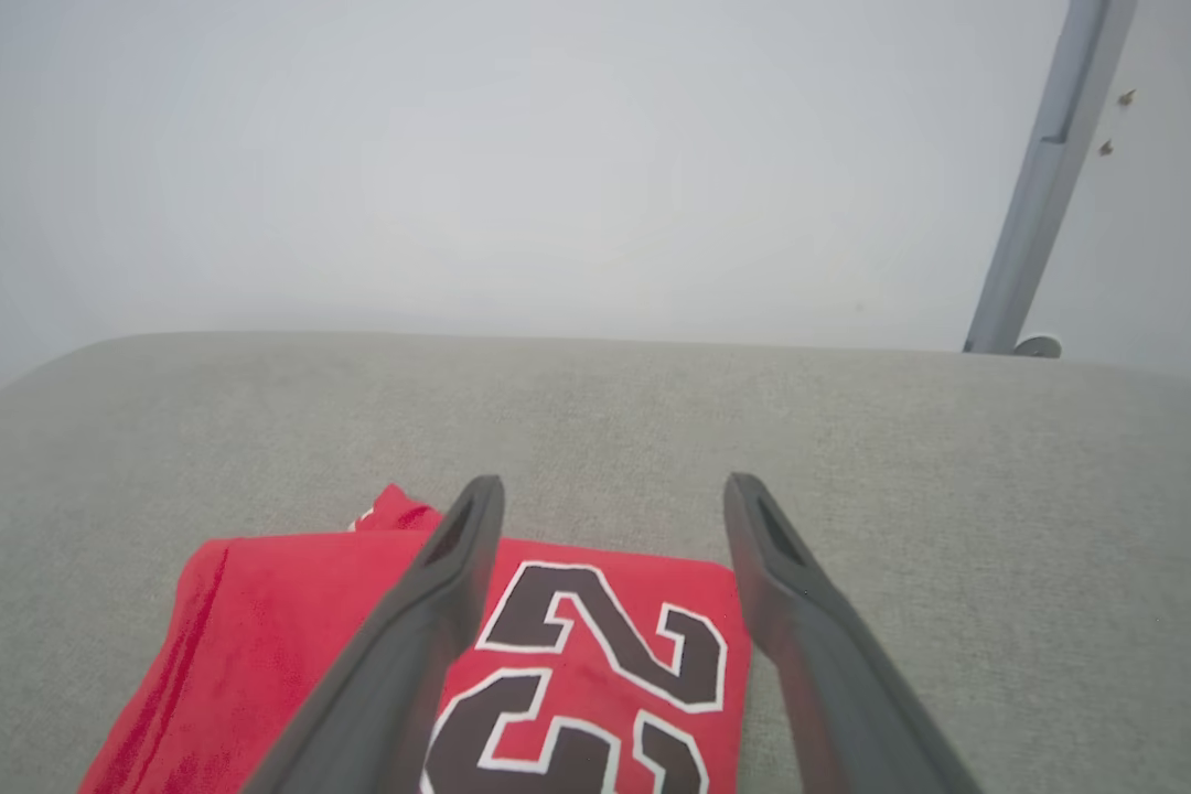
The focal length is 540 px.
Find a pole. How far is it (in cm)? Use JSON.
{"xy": [1042, 175], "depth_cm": 44.5}
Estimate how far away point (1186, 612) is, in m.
0.207
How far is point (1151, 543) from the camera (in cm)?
23.5
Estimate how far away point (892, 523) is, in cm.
25.4
